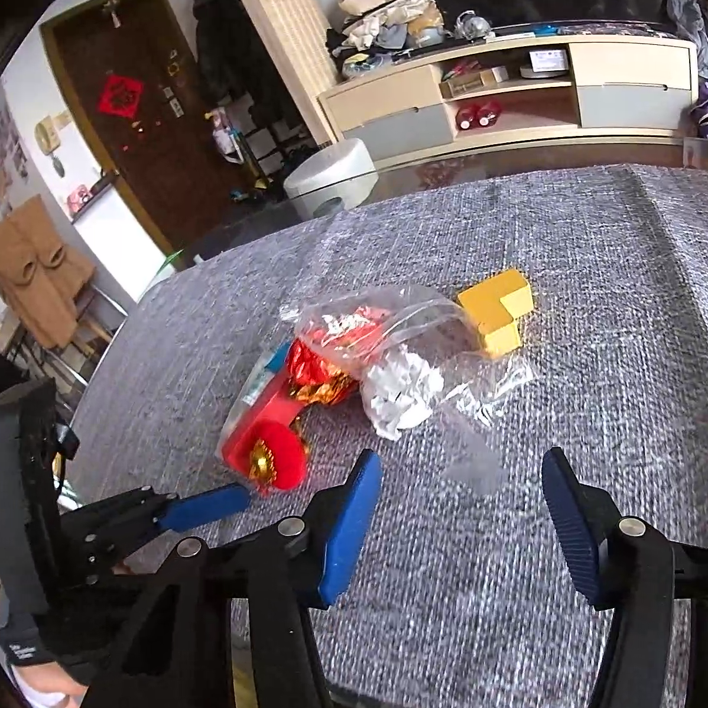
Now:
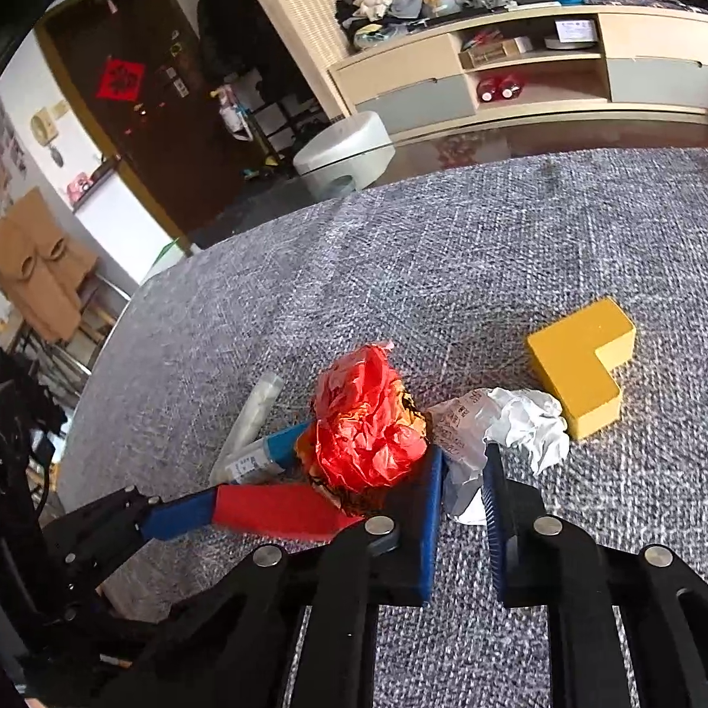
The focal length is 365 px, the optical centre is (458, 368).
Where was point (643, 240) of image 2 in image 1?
[555, 235]
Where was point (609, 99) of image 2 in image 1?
[579, 125]
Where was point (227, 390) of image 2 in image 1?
[241, 355]
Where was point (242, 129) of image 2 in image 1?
[234, 151]
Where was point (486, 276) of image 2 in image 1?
[438, 265]
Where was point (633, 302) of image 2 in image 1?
[539, 275]
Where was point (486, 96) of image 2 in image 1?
[464, 124]
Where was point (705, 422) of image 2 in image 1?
[587, 345]
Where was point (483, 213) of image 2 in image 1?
[440, 223]
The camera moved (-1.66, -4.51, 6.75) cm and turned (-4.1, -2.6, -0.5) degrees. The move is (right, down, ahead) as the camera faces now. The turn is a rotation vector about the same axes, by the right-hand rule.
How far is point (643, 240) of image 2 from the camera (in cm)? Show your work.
In image 1: (555, 235)
Lens distortion: too large to triangulate
Depth ~ 16.9 cm
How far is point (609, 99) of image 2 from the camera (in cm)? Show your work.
In image 1: (579, 125)
Lens distortion: too large to triangulate
Depth ~ 94.1 cm
